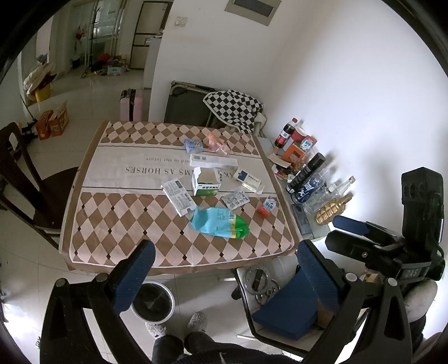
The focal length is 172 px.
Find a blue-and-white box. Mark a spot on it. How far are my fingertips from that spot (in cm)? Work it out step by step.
Where the fingertips would meet: at (224, 235), depth ≈ 13.1 cm
Blue-and-white box: at (248, 179), depth ≈ 72.9 cm
Forward = object depth - fingertip depth = 72.9 - 13.1 = 59.8 cm
Right of the fingertips ≈ 10.2 cm
Down from the fingertips ≈ -8.1 cm
Total distance = √(forward² + right² + down²) = √(59.8² + 10.2² + (-8.1)²) = 61.2 cm
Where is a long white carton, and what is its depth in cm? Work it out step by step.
Pixel: (214, 161)
Edge pixels: (189, 159), (238, 164)
Span in the image = √((238 - 189)² + (164 - 159)²) = 49 px
Actual span ≈ 21.5 cm
Distance from the camera = focal length · actual span / span in the image = 172 · 21.5 / 49 = 75.5 cm
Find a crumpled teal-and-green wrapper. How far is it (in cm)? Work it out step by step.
Pixel: (220, 223)
Edge pixels: (192, 218), (248, 225)
Span in the image = √((248 - 192)² + (225 - 218)²) = 56 px
Actual span ≈ 18.2 cm
Distance from the camera = focal length · actual span / span in the image = 172 · 18.2 / 56 = 55.9 cm
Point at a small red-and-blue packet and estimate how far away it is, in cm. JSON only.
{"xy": [267, 206], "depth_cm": 64.6}
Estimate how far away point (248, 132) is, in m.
1.276
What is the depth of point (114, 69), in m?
2.180
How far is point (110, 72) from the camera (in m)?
2.205
